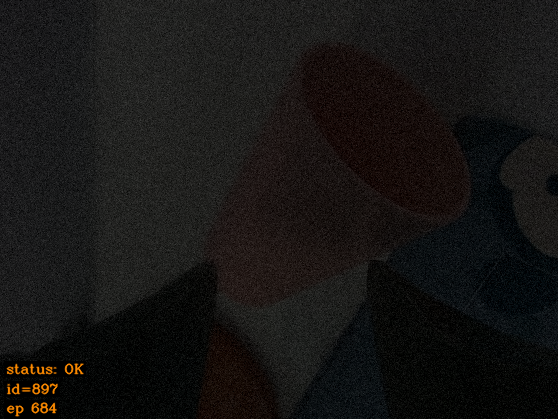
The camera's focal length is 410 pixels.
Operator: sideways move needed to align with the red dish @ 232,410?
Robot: Left by 52 millimeters
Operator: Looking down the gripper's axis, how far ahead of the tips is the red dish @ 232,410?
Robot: 22 millimeters
